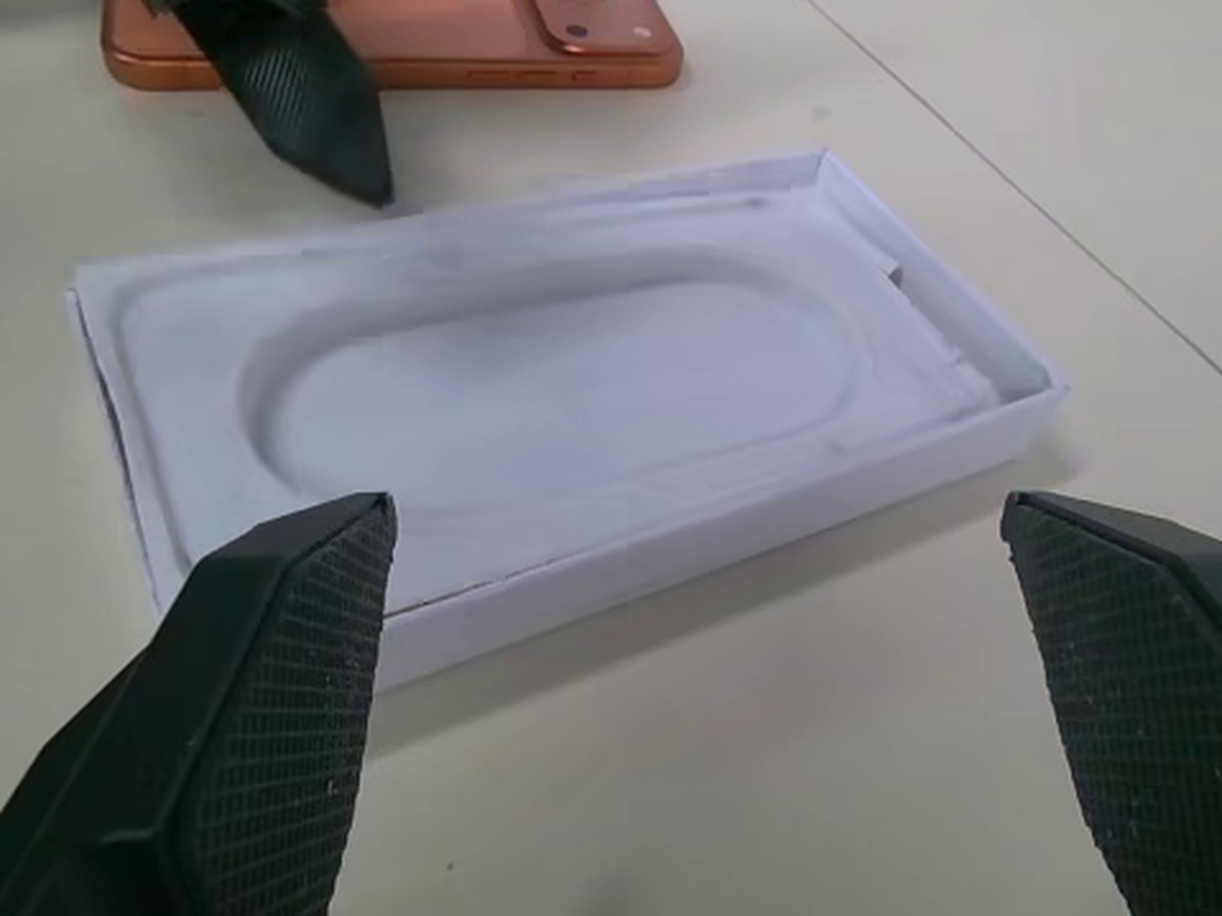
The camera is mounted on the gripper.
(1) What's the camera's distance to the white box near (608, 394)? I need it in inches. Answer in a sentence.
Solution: The white box near (608, 394) is at a depth of 8.6 in.
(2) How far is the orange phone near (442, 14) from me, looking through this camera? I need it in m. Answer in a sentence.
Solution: The camera sees the orange phone near (442, 14) at a depth of 0.299 m.
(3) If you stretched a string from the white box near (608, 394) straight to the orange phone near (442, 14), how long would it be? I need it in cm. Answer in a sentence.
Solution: The orange phone near (442, 14) lies at a distance from the white box near (608, 394) of about 15.1 cm.
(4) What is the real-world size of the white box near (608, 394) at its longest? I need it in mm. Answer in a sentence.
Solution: The estimated length of the white box near (608, 394) is 188 mm.
